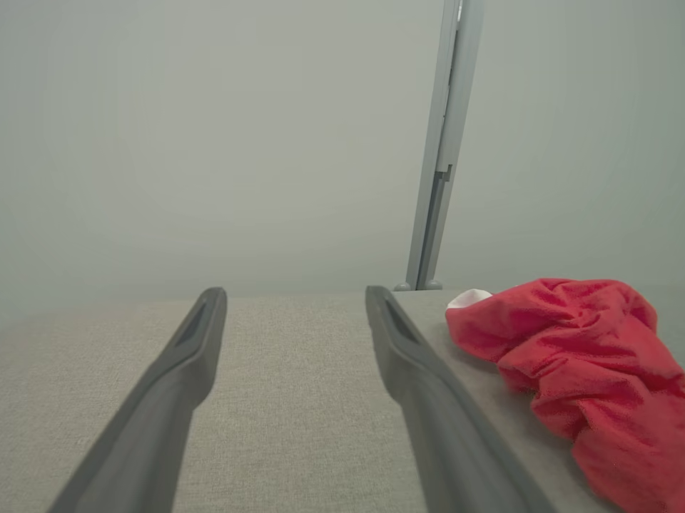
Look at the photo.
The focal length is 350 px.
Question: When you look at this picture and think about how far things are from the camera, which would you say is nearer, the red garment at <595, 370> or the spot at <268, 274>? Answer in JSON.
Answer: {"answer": "red garment at <595, 370>"}

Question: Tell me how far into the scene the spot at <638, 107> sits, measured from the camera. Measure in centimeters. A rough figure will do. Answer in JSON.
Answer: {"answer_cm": 76}

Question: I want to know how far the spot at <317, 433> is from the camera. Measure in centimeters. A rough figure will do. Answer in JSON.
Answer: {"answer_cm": 25}

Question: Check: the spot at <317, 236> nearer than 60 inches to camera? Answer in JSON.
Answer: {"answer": true}

